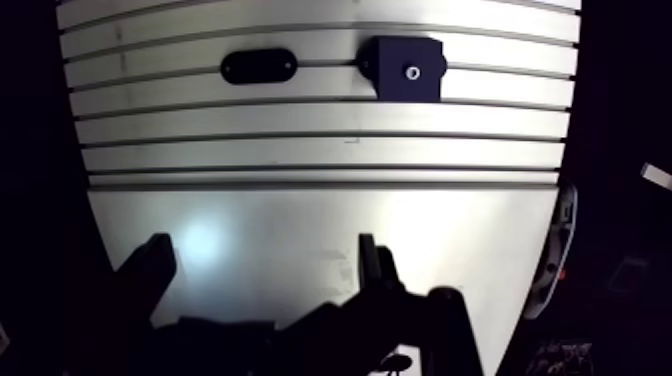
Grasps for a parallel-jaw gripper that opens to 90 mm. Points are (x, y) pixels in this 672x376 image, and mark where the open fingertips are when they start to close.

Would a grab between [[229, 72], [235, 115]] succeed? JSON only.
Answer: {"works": false, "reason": "finger_hits_object"}

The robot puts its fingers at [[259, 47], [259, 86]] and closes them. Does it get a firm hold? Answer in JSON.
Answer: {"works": true}

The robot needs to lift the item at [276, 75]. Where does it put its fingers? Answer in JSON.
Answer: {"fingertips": [[258, 43], [259, 89]]}

